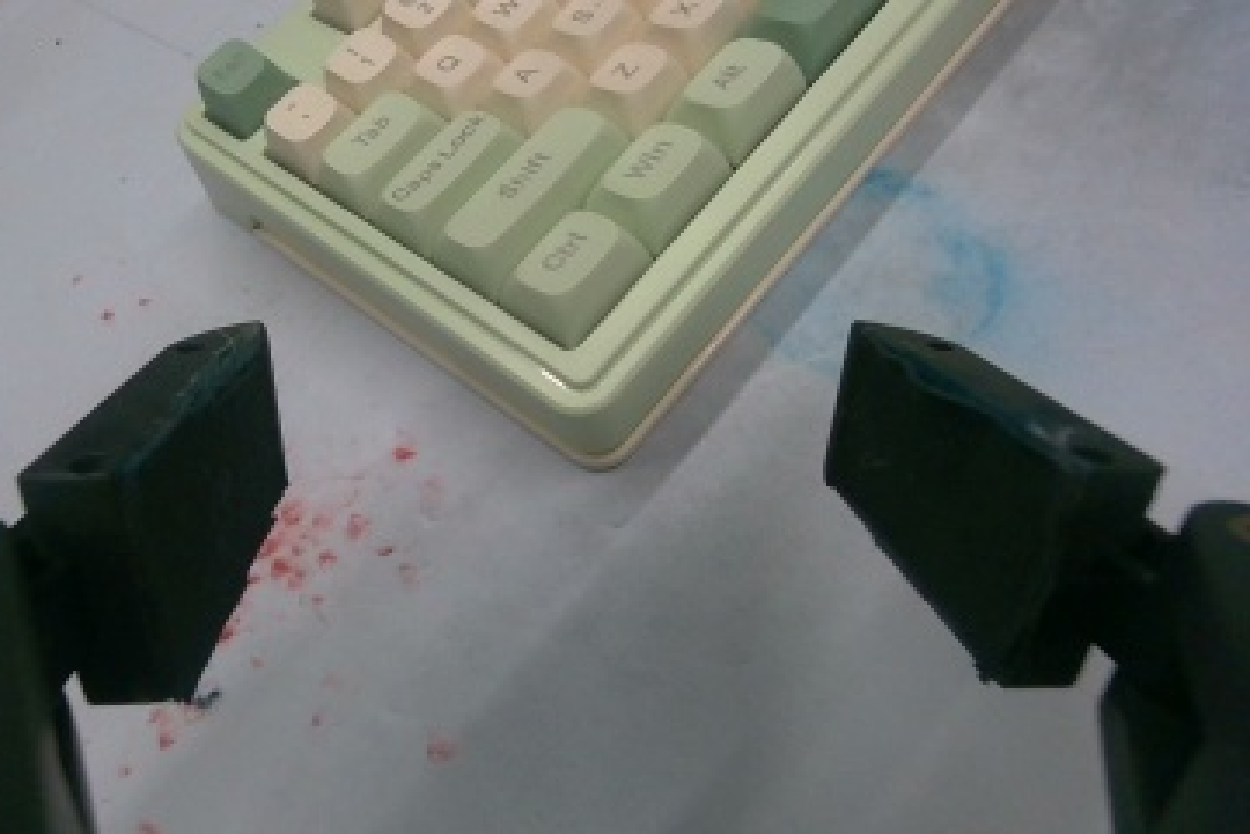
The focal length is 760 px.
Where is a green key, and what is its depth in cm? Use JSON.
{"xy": [244, 81], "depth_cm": 17.2}
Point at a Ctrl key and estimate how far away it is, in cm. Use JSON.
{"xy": [585, 262], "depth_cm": 12.8}
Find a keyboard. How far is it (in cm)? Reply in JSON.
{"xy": [550, 172], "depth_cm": 13.9}
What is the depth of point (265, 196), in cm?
16.8
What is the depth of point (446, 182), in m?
0.145
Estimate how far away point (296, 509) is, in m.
0.158
